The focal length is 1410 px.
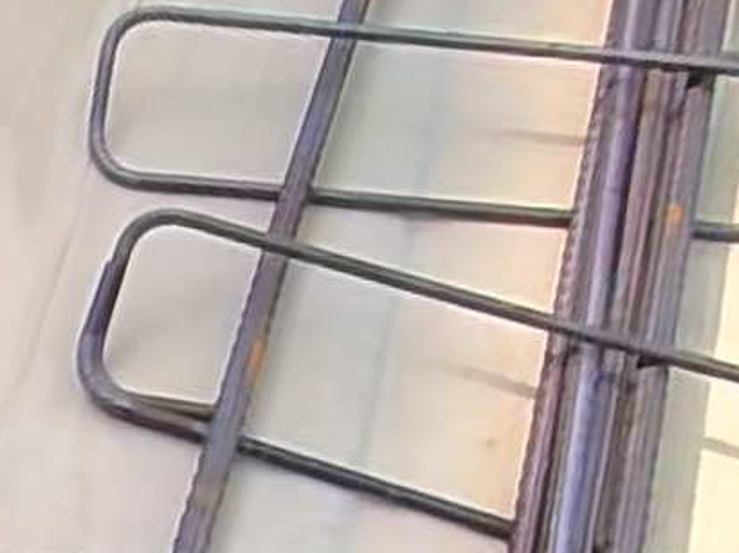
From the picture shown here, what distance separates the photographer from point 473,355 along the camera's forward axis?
550 millimetres

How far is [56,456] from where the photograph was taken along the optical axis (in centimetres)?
53.7

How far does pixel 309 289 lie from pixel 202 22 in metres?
0.16

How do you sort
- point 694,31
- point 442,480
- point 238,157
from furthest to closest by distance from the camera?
point 694,31 → point 238,157 → point 442,480

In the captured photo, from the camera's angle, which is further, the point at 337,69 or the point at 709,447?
the point at 337,69

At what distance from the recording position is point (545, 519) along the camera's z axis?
49.3 cm

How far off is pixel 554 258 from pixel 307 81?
0.446 feet

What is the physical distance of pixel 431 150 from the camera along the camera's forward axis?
642 millimetres

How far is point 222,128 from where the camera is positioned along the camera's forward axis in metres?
0.64

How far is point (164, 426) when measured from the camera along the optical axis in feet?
1.77

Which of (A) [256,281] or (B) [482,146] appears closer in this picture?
(A) [256,281]

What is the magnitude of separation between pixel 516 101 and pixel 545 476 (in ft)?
0.65

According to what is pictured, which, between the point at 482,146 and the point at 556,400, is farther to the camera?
the point at 482,146

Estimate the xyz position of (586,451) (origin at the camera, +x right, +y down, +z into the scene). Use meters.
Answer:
(0.077, 0.062, 0.511)

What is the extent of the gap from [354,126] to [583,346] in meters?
0.16

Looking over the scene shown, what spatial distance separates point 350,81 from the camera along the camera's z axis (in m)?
0.64

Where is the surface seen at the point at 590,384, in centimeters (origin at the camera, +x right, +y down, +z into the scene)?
(8.1, 4.0, 52.6)

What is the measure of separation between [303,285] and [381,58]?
0.13m

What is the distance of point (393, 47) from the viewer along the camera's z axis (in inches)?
24.82

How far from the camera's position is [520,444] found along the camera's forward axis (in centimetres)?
53.9

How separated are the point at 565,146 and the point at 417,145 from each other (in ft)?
0.21

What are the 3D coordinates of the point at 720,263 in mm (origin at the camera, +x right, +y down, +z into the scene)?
(147, -5, 608)

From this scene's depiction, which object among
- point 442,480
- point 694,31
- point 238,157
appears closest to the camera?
point 442,480
